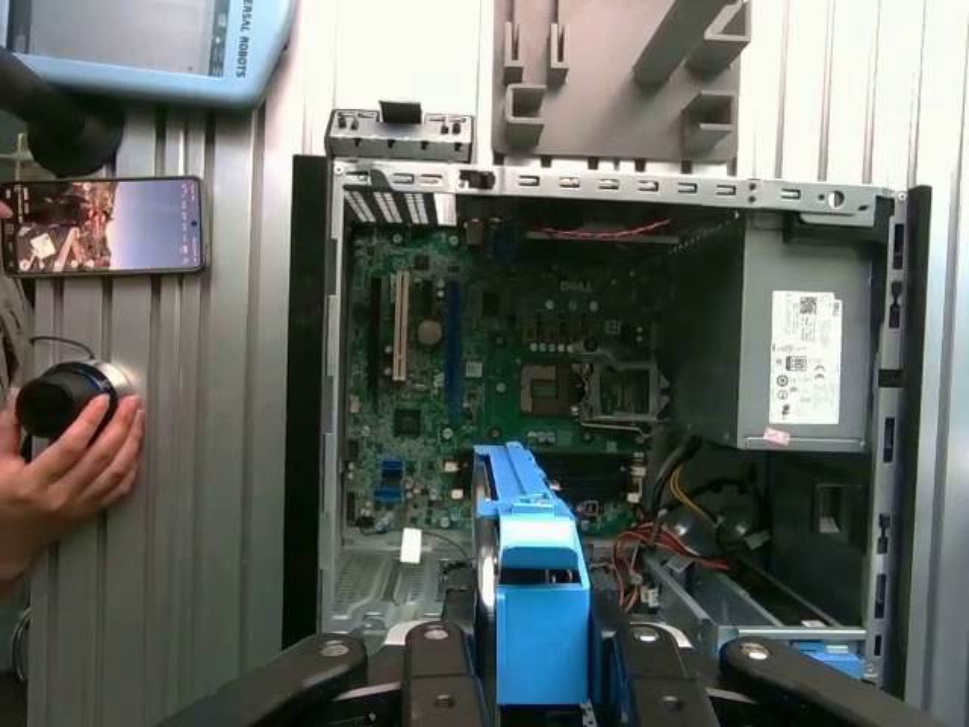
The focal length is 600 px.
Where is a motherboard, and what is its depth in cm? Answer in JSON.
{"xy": [506, 333], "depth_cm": 48.3}
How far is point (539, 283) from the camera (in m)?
0.483
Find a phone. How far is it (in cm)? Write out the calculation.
Pixel: (71, 226)
Endpoints: (101, 179), (103, 274)
Span in the image = sqrt((103 - 101)^2 + (274 - 179)^2) = 95 px
Physical span ≈ 7.6 cm
Distance = focal length * physical span / span in the image = 600 * 7.6 / 95 = 48.0 cm
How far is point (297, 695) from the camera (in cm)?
9.3
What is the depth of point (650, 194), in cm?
32.9
